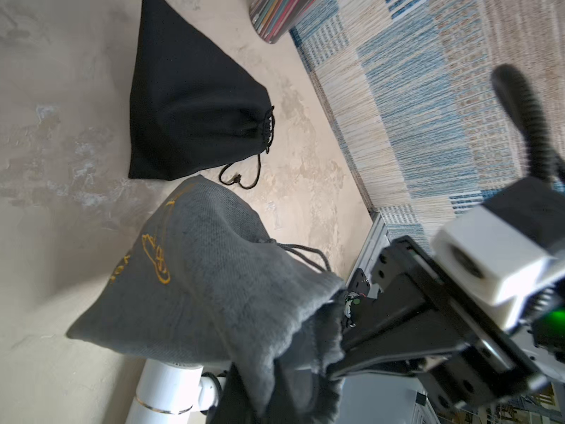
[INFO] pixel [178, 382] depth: 25.0 cm
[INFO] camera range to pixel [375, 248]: 72.2 cm
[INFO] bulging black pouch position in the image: [189, 110]
